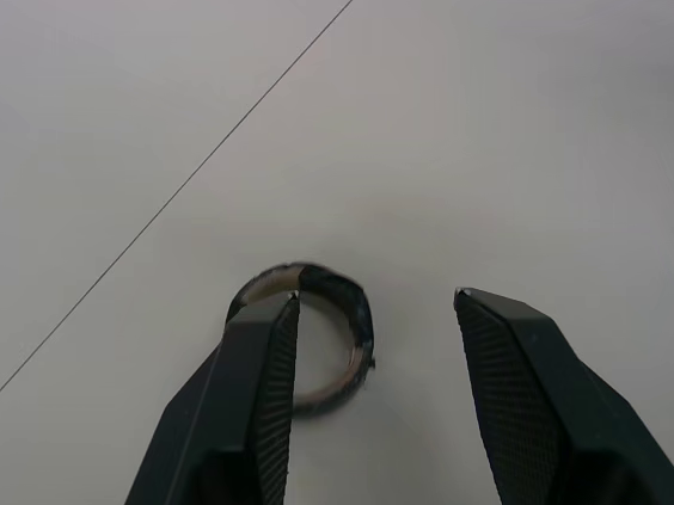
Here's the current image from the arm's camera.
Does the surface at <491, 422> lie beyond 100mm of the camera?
No
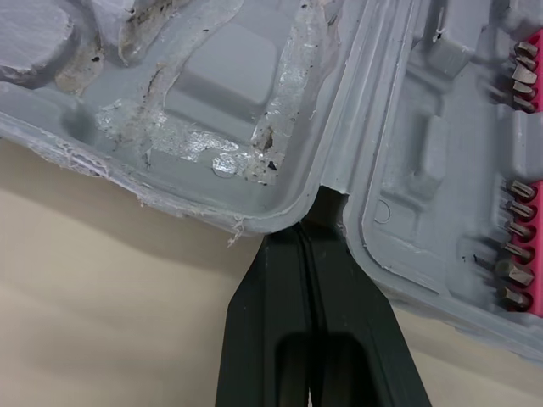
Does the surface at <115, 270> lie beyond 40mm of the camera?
Yes
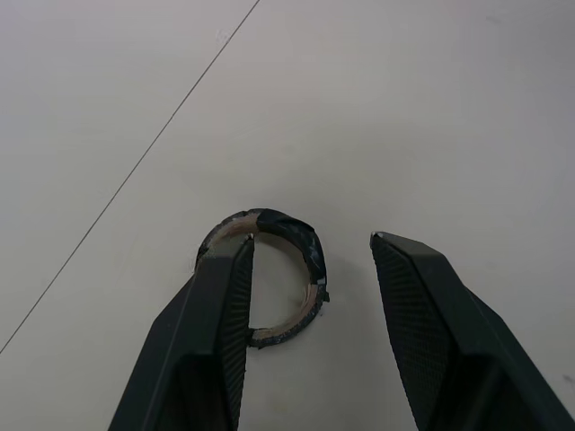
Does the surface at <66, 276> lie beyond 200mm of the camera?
No
